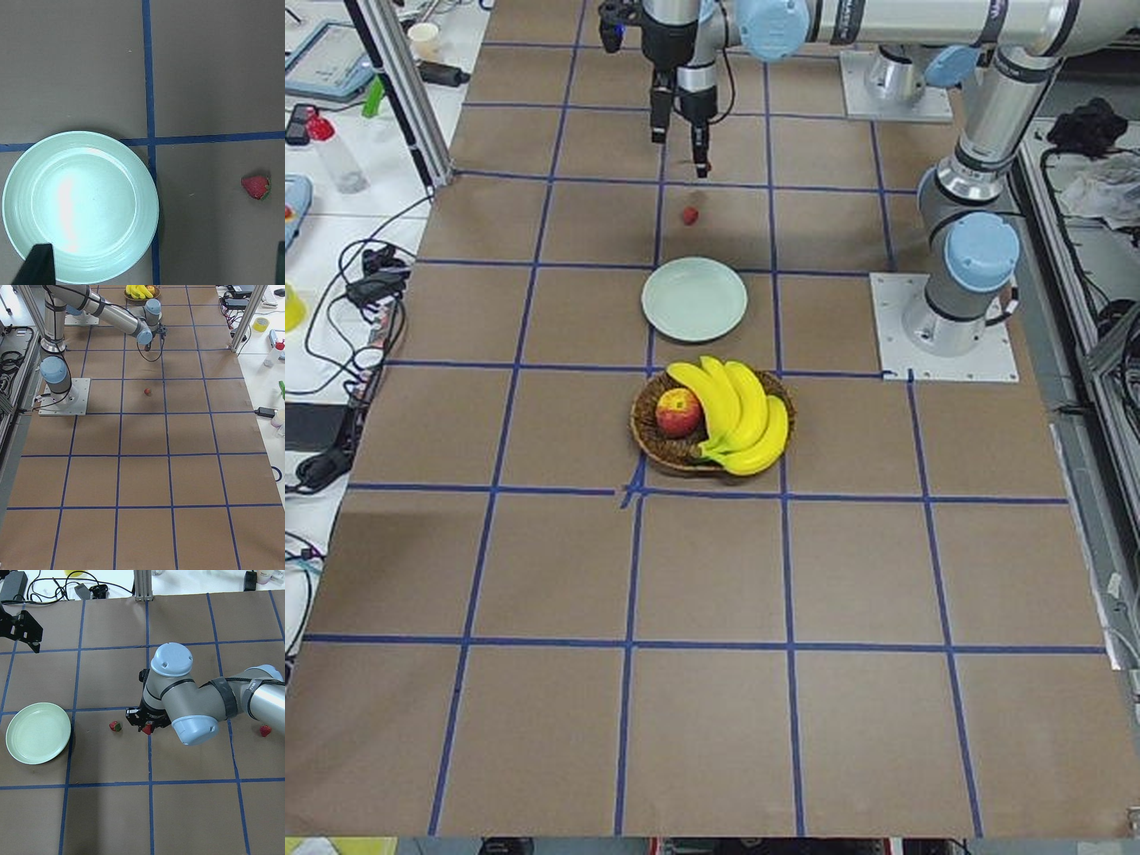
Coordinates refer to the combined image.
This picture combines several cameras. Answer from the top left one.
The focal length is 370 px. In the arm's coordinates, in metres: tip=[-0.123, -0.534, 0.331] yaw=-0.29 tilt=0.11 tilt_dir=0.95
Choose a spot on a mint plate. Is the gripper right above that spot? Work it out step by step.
Mint plate: at (79, 206)
Where the gripper would land: (144, 167)
Gap right in the picture: about -0.085 m
Gap up in the picture: about -0.052 m
Picture right, in the arm's axes = (cos(yaw), sin(yaw)) = (cos(-0.29), sin(-0.29)) = (0.958, -0.286)
Picture up, in the arm's axes = (-sin(yaw), cos(yaw)) = (0.286, 0.958)
Move = gap right * picture right + gap up * picture up = -0.085 * (0.958, -0.286) + (-0.052) * (0.286, 0.958) = (-0.096, -0.026) m
Goal = tip + move = (-0.123, -0.534) + (-0.096, -0.026) = (-0.219, -0.560) m
Distance to move = sqrt((-0.096)^2 + (-0.026)^2) = 0.099 m
Lined up (within 0.02 m)? 0.099 >= 0.02, so no
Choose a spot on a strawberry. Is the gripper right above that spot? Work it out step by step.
Strawberry: at (256, 186)
Where the gripper would land: (144, 167)
Gap right in the picture: about 0.142 m
Gap up in the picture: about -0.027 m
Picture right, in the arm's axes = (cos(yaw), sin(yaw)) = (cos(-0.29), sin(-0.29)) = (0.958, -0.286)
Picture up, in the arm's axes = (-sin(yaw), cos(yaw)) = (0.286, 0.958)
Move = gap right * picture right + gap up * picture up = 0.142 * (0.958, -0.286) + (-0.027) * (0.286, 0.958) = (0.128, -0.066) m
Goal = tip + move = (-0.123, -0.534) + (0.128, -0.066) = (0.005, -0.600) m
Distance to move = sqrt(0.128^2 + (-0.066)^2) = 0.144 m
Lined up (within 0.02 m)? 0.144 >= 0.02, so no
